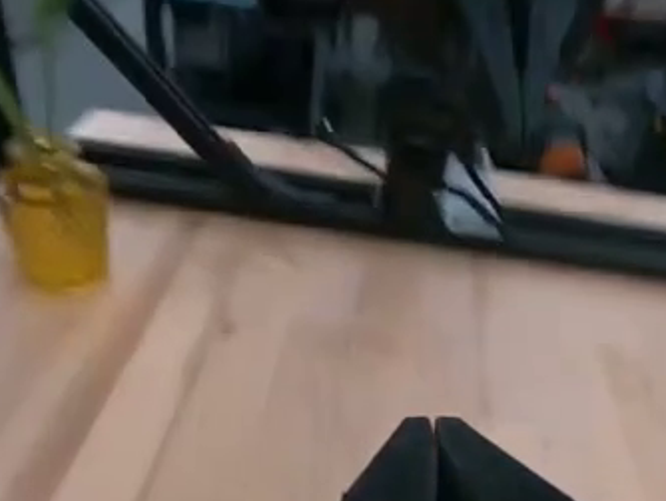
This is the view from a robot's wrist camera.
### What size is the yellow vase along its longest edge (cm)? No need to be exact.
10 cm

